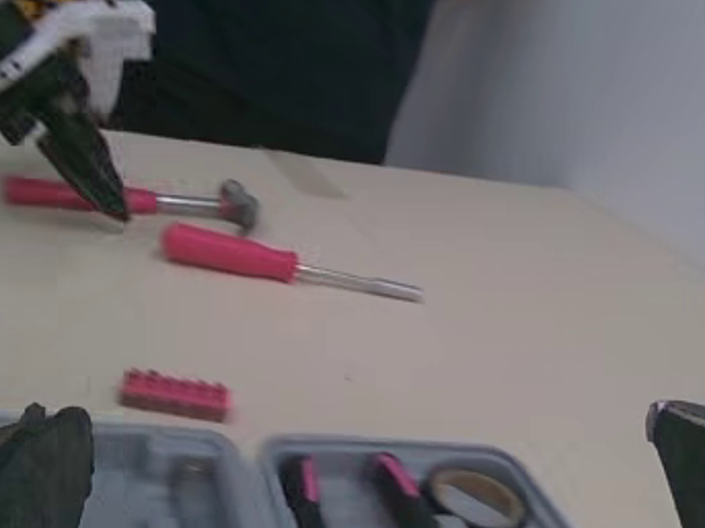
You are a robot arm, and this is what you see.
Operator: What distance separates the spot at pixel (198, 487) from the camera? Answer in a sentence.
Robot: In camera coordinates, the spot at pixel (198, 487) has a depth of 0.285 meters.
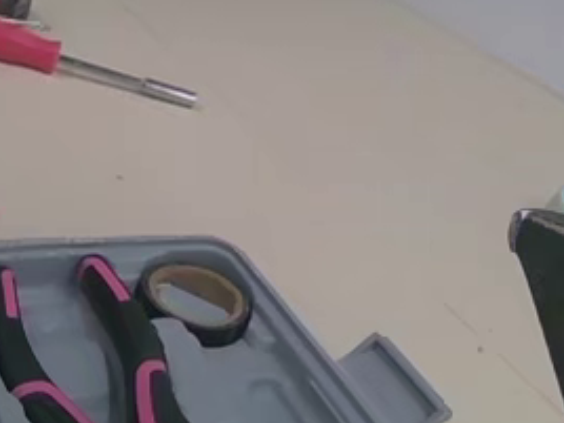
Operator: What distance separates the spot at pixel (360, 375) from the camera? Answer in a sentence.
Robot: In camera coordinates, the spot at pixel (360, 375) has a depth of 0.300 meters.
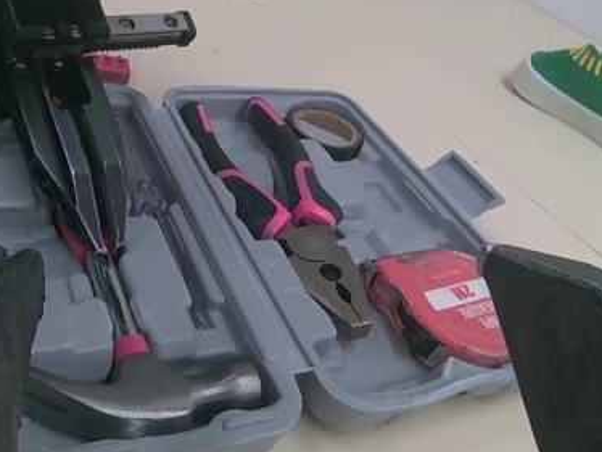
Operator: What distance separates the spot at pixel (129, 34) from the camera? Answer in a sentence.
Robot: In camera coordinates, the spot at pixel (129, 34) has a depth of 0.234 meters.
